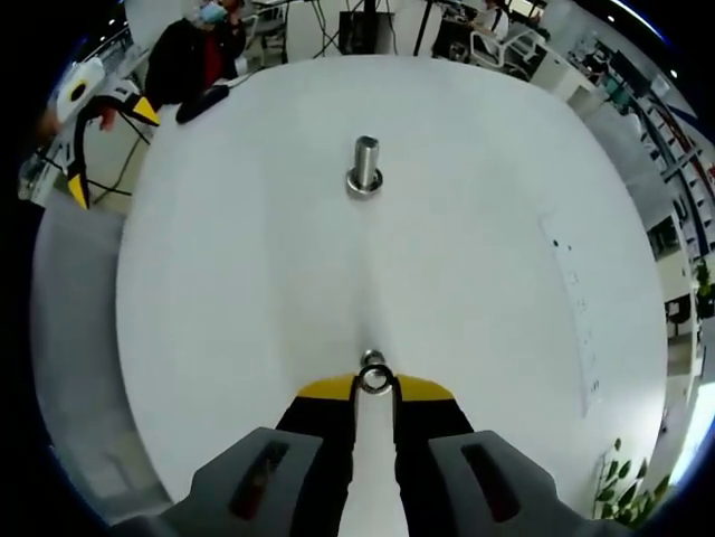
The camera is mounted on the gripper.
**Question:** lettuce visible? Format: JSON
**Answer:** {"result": false}

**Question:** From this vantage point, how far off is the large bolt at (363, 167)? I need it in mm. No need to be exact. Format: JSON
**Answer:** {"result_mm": 190}

